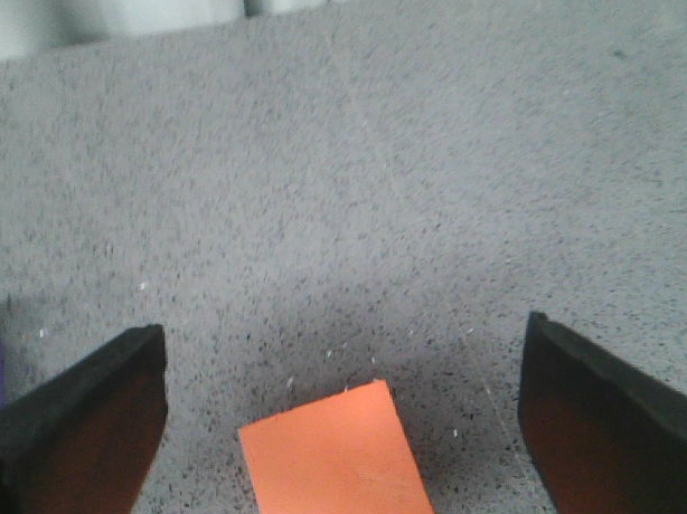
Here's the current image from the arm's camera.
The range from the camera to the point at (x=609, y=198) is 13.4 in.
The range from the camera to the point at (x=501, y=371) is 11.3 in.
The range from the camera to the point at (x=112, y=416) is 3.3 in.
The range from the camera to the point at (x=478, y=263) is 12.4 in.
